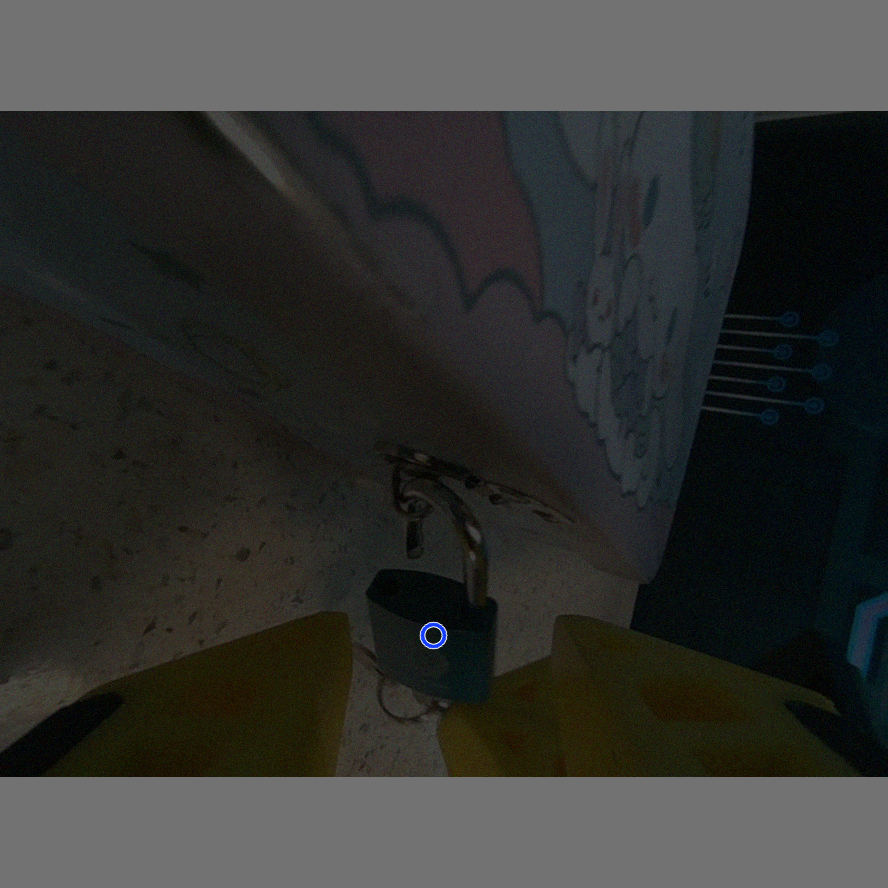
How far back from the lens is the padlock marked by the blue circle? Depth: 9.7 cm.
